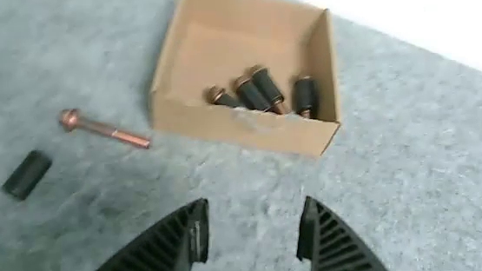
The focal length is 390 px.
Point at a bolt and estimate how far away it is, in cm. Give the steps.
Location: (99, 128)
Edges: (60, 117), (140, 135)
Apparent size = √((140 - 60)² + (135 - 117)²) = 82 px
Physical size ≈ 6.3 cm
Distance from the camera = focal length × physical size / apparent size = 390 × 6.3 / 82 = 30.0 cm
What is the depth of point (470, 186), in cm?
34.6
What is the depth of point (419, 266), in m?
0.292
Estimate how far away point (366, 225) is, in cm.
30.6
